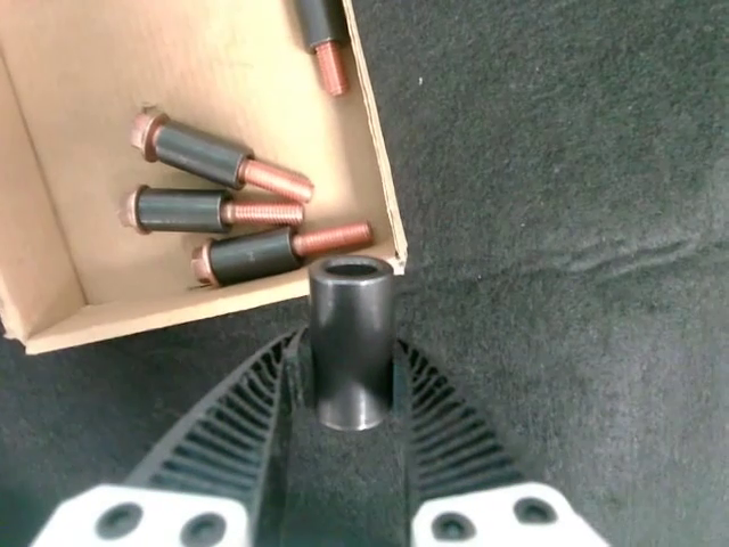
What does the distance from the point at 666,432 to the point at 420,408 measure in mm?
163

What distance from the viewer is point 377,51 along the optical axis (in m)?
0.20

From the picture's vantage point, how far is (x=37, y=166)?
0.23 m

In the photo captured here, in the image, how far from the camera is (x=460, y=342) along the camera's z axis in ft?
0.72

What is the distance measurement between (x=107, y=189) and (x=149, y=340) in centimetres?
7.0

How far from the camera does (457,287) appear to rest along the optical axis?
21.5 centimetres

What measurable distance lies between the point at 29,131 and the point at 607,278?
254mm

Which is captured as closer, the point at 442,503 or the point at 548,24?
the point at 442,503

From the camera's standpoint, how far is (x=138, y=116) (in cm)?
20.7

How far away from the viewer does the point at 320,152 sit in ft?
0.69

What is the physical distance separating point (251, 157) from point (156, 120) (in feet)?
0.13

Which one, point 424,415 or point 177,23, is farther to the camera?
point 177,23

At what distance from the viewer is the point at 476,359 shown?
0.717 feet

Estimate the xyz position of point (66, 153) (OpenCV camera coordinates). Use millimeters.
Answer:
(-135, -52, 224)

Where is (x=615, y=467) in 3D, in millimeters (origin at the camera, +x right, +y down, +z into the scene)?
(101, 83, 220)

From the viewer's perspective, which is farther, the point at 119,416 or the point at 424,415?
the point at 119,416

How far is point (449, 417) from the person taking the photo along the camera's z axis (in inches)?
3.93

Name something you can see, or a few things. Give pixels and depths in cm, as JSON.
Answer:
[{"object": "black cylindrical metal sleeve", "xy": [350, 319], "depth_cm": 11.6}]
